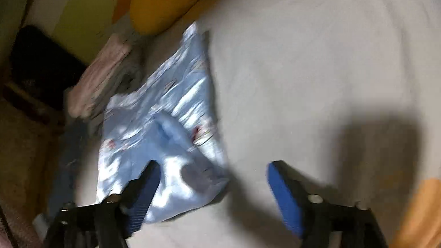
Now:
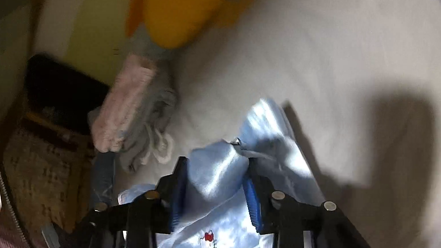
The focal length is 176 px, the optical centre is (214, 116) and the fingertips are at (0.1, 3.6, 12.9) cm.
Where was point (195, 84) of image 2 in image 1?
[157, 64]
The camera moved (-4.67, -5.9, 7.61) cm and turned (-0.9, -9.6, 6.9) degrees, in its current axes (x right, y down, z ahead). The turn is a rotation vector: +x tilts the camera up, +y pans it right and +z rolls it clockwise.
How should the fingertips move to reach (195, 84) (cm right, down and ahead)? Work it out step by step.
Same point in image 1: (157, 64)
Lens distortion: too large to triangulate
Depth by eye ≈ 33.8 cm
Right of the camera ≈ -3.8 cm
Down from the camera ≈ -6.2 cm
Offset = (right, down, depth) − fingertips = (-3.8, -6.2, 33.8) − (0.1, 3.6, 12.9) = (-3.9, -9.8, 20.9) cm
Would the fingertips close on that exact spot? no
